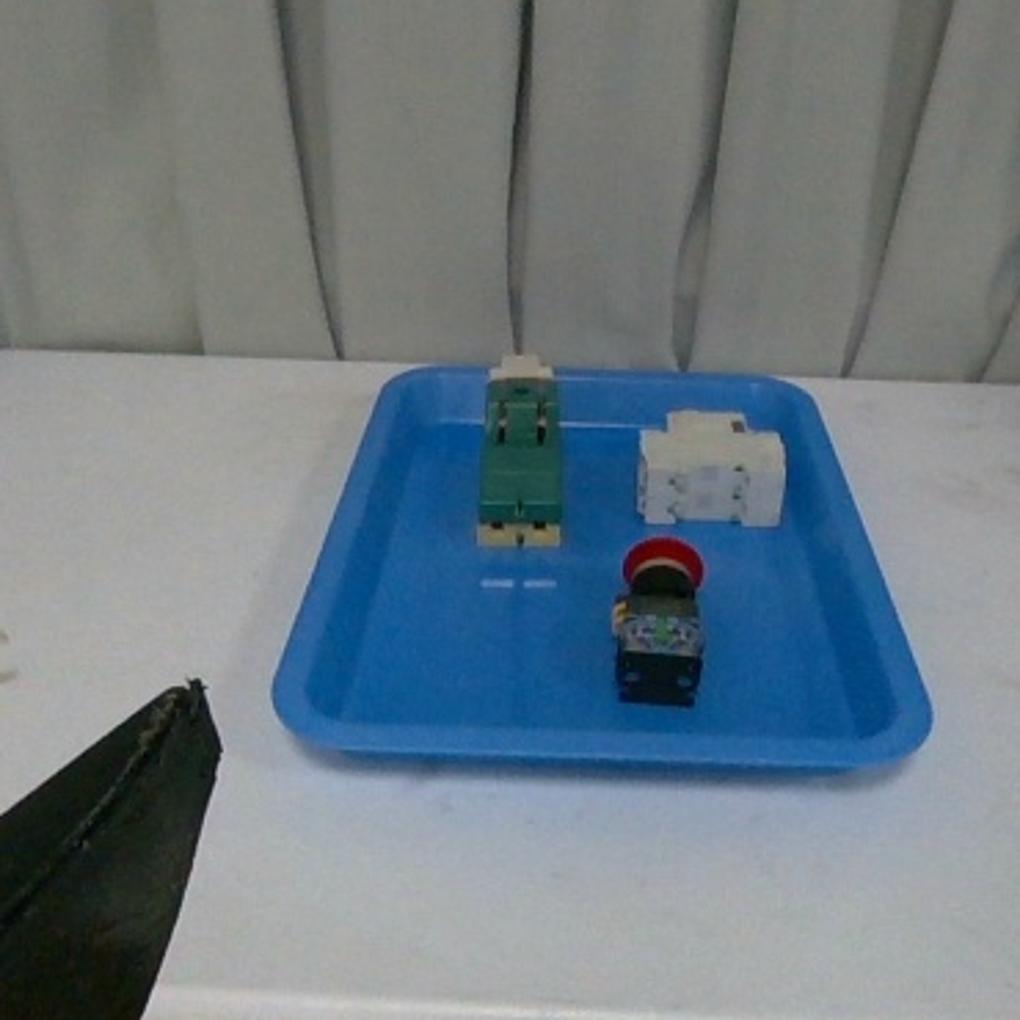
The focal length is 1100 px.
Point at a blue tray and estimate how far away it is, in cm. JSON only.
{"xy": [445, 649], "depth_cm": 50.1}
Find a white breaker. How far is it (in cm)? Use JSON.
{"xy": [707, 470], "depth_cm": 57.6}
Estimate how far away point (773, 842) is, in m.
0.412
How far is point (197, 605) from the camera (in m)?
0.527
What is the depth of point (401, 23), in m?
0.611
